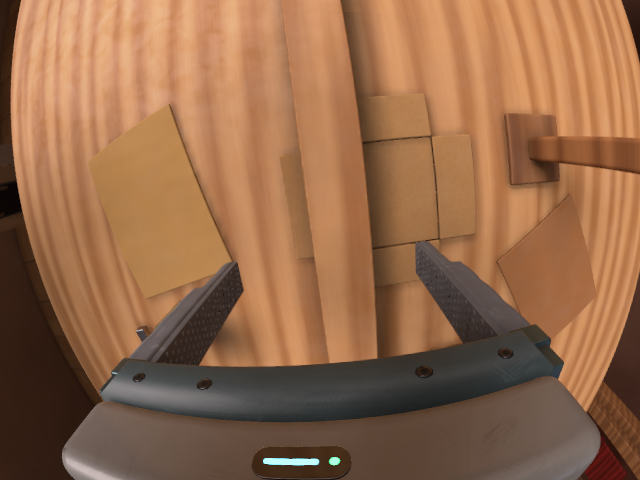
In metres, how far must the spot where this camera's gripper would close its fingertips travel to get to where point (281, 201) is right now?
0.14

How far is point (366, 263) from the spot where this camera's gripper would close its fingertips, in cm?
9.9

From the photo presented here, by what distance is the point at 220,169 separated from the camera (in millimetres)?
318

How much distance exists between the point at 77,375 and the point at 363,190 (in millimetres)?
2436

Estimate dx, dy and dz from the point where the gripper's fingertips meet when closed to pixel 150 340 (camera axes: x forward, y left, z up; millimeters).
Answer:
(-98, 81, -25)

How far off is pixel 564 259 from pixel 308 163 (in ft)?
1.30

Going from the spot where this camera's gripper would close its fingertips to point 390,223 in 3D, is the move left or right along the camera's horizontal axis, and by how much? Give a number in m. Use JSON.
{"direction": "right", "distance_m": 0.075}

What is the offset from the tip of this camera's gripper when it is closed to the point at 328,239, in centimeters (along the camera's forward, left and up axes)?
(8.4, -0.4, 2.1)

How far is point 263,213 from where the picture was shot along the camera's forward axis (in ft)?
1.08

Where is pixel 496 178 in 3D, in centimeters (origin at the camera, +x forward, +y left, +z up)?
(30.9, -21.8, 7.6)

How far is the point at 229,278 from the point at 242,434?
0.475ft

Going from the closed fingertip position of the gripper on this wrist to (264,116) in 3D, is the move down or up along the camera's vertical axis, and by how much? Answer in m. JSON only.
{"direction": "up", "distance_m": 0.157}

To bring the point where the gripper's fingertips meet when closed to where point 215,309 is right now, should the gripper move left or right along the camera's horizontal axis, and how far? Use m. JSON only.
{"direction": "left", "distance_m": 0.066}

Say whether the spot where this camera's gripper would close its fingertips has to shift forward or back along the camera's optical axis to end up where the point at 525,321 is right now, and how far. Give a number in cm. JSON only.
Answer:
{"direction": "back", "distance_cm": 11.9}

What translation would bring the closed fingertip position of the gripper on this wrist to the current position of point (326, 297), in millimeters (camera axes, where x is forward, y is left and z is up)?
(102, -2, -42)

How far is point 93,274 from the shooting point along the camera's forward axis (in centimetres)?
36.5

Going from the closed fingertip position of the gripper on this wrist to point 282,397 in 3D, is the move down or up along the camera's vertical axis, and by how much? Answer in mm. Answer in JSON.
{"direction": "down", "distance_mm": 18}

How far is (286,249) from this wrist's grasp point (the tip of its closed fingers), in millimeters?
142

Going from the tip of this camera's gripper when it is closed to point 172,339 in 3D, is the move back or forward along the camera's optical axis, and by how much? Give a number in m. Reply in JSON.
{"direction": "back", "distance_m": 0.096}

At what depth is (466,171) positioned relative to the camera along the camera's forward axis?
0.984ft
